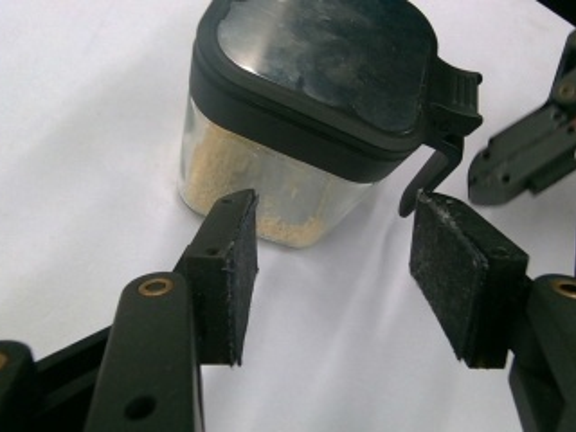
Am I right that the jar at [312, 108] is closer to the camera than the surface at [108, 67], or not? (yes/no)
Yes
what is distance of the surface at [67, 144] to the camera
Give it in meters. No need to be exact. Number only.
0.17
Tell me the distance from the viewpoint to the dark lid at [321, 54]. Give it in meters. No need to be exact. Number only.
0.11
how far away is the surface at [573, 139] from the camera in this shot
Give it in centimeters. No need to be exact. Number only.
13
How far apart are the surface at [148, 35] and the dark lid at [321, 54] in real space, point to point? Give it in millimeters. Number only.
141
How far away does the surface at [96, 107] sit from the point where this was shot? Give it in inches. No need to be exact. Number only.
7
